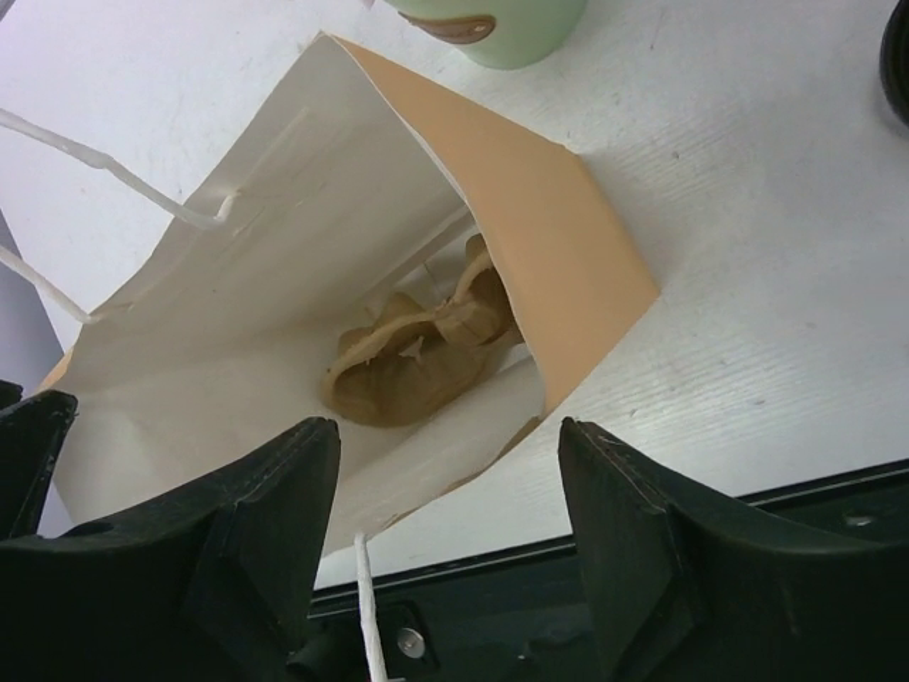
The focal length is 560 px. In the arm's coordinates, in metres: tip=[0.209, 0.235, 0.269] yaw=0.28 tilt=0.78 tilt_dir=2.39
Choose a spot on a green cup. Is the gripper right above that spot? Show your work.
Green cup: pixel (503, 34)
Where the gripper would land: (621, 291)
Gap right in the image ≈ -0.067 m
Gap up in the image ≈ 0.153 m
Image right, in the arm's axes = (cos(yaw), sin(yaw)) = (cos(0.28), sin(0.28)) = (0.961, 0.276)
Image up, in the arm's axes = (-sin(yaw), cos(yaw)) = (-0.276, 0.961)
Move = gap right × image right + gap up × image up = -0.067 × (0.961, 0.276) + 0.153 × (-0.276, 0.961) = (-0.107, 0.129) m
Target = tip + move = (0.209, 0.235) + (-0.107, 0.129) = (0.102, 0.364) m
Length of the move = √((-0.107)² + 0.129²) = 0.168 m
Lined up (within 0.02 m)? 0.168 ≥ 0.02, so no
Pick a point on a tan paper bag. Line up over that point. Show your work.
Tan paper bag: pixel (281, 290)
Where the gripper would land: (621, 291)
Gap right in the image ≈ -0.152 m
Gap up in the image ≈ 0.008 m
Image right, in the arm's axes = (cos(yaw), sin(yaw)) = (cos(0.28), sin(0.28)) = (0.961, 0.276)
Image up, in the arm's axes = (-sin(yaw), cos(yaw)) = (-0.276, 0.961)
Move = gap right × image right + gap up × image up = -0.152 × (0.961, 0.276) + 0.008 × (-0.276, 0.961) = (-0.148, -0.034) m
Target = tip + move = (0.209, 0.235) + (-0.148, -0.034) = (0.061, 0.201) m
Length of the move = √((-0.148)² + (-0.034)²) = 0.152 m
Lined up before the move (within 0.02 m)? 0.152 ≥ 0.02, so no
